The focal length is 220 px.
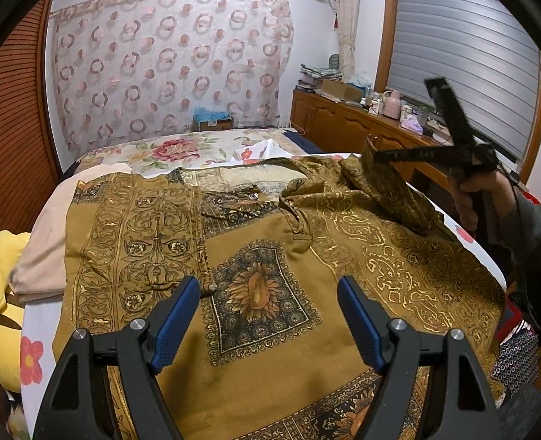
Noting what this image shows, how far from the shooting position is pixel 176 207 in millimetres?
235

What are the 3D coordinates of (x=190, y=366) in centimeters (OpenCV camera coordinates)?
(-5.2, 9.5, 11.5)

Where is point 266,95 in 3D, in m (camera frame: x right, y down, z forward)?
(-0.031, -1.214, 1.933)

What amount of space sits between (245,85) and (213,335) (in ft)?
7.036

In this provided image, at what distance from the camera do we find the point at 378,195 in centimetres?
30.0

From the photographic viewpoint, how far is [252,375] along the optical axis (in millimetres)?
126

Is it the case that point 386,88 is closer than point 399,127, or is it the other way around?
point 399,127

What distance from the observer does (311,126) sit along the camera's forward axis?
1962 millimetres

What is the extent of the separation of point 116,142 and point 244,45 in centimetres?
144.6

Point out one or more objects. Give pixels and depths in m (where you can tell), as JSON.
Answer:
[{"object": "yellow plush", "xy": [3, 270]}, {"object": "mustard-brown shirt", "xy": [259, 256], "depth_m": 0.191}, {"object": "cluttered wooden cabinet", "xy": [346, 119], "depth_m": 1.557}, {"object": "folded beige cloth", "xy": [47, 241]}, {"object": "sleeve", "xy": [393, 191], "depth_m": 0.287}]

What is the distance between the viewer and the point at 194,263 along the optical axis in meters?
0.195

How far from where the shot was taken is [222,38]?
1.431 metres

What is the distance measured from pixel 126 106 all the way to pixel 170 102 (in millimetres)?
404

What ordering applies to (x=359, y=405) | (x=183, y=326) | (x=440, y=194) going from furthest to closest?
1. (x=440, y=194)
2. (x=359, y=405)
3. (x=183, y=326)

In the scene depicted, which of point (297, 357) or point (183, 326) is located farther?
point (297, 357)

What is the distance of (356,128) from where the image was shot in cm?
148.8

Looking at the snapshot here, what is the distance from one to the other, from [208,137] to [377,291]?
130.9cm

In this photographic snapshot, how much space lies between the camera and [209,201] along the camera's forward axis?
0.263 metres
